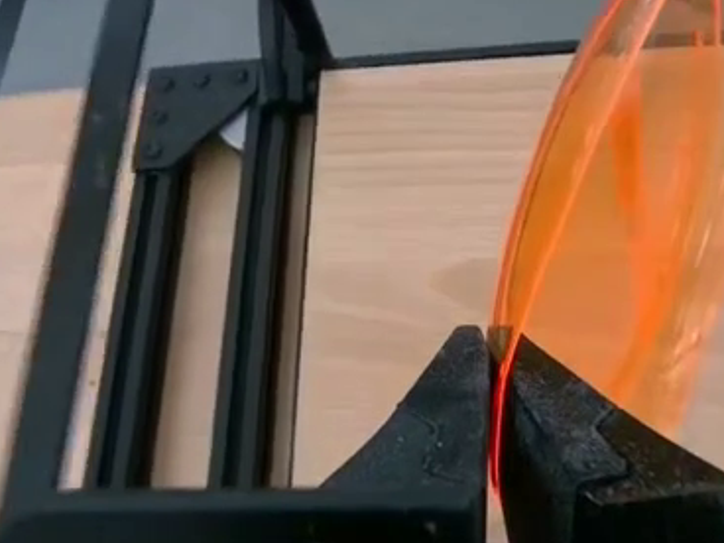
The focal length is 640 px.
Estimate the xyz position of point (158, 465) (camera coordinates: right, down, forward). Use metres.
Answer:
(-0.086, 0.082, 0.283)

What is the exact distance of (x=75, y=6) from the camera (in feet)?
5.149

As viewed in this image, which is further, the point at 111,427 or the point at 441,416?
the point at 111,427

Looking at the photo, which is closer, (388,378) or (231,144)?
(388,378)

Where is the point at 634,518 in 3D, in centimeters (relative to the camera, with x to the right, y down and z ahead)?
(2.0, 1.8, 4.5)

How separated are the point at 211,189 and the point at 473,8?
124.1 cm

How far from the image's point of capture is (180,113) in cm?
32.4

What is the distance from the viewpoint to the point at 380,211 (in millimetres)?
255

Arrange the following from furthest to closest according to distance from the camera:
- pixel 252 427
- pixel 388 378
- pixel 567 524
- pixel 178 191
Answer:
1. pixel 178 191
2. pixel 252 427
3. pixel 388 378
4. pixel 567 524

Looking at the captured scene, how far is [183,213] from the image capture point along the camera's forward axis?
320mm

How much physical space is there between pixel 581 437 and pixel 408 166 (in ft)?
0.667

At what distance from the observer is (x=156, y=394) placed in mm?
293

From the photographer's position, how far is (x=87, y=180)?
31.7 cm

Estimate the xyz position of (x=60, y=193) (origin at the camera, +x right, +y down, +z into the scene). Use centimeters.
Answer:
(-15.3, -4.0, 33.9)

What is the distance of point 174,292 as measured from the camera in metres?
0.309

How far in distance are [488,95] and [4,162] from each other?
268 mm

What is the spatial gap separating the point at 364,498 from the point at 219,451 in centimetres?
24.1

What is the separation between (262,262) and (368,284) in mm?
61

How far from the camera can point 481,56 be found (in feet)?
0.906

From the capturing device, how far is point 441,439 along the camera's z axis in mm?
66

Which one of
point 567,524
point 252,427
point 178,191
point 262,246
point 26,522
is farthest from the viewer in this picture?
point 178,191

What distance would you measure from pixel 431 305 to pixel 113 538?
7.95 inches

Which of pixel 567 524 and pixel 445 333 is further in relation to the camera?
pixel 445 333
